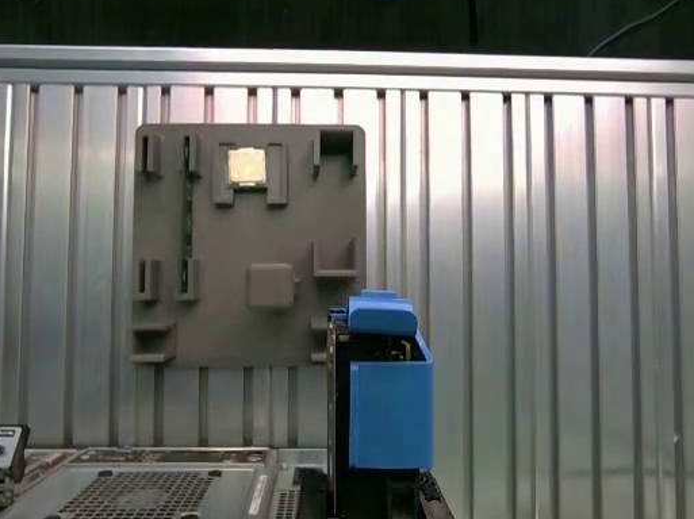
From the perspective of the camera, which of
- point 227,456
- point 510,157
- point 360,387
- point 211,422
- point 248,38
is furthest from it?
point 248,38

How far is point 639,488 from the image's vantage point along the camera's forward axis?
0.488 meters

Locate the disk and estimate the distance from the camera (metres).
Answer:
(391,398), 0.127 metres

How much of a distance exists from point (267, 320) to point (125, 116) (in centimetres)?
22.7

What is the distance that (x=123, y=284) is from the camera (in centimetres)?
47.3

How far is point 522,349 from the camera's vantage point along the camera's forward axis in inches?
19.34

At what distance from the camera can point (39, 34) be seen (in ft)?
4.321

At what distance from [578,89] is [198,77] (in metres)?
0.358

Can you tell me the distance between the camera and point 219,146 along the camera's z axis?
18.60 inches

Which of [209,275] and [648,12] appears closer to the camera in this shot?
[209,275]

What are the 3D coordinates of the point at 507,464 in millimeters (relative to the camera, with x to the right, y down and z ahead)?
(146, 186, 483)

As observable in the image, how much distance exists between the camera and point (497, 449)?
1.586ft

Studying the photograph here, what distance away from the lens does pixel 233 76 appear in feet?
1.617

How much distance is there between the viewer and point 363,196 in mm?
486

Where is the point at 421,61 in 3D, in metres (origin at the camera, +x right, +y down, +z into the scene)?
(0.070, -0.186, 0.505)

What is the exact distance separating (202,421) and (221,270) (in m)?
0.135

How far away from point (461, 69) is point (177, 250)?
312 mm

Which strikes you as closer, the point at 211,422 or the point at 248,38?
the point at 211,422
